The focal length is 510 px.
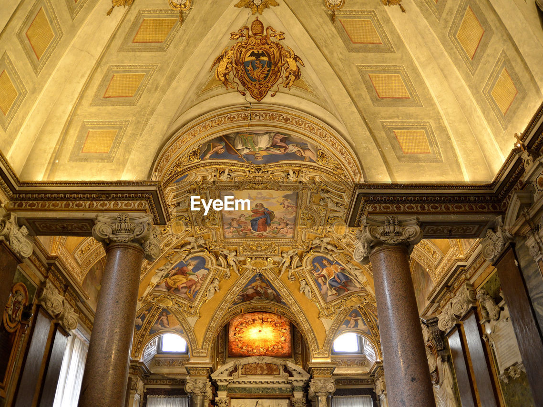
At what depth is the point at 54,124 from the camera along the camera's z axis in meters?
9.87

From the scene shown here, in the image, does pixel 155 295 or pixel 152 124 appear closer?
pixel 152 124

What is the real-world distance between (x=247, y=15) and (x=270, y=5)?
50 centimetres

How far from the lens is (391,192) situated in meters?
9.27

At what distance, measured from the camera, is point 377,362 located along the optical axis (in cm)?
1997

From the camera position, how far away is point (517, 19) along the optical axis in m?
7.99

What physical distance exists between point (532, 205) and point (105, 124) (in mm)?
7906

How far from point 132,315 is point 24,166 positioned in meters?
3.79

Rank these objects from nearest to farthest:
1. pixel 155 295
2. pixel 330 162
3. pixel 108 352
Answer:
1. pixel 108 352
2. pixel 330 162
3. pixel 155 295

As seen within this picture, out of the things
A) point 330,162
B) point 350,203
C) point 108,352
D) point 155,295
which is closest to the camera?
point 108,352

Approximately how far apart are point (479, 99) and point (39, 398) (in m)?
11.2

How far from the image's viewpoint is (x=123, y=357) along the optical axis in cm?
756

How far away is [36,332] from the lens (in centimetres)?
1103

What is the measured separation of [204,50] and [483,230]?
253 inches

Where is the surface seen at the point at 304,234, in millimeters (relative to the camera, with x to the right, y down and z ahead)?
(1151, 1062, 17572)

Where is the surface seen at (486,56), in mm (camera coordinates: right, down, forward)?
(3829, -2619, 9093)

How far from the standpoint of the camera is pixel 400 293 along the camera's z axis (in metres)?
8.14

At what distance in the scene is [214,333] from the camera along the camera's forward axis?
20467 millimetres

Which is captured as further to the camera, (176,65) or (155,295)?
(155,295)

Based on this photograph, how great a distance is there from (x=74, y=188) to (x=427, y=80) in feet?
23.5

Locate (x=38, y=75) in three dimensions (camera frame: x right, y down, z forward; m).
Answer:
(-4.29, -2.37, 9.35)

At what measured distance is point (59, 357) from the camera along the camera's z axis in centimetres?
1226

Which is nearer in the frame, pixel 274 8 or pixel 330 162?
pixel 274 8
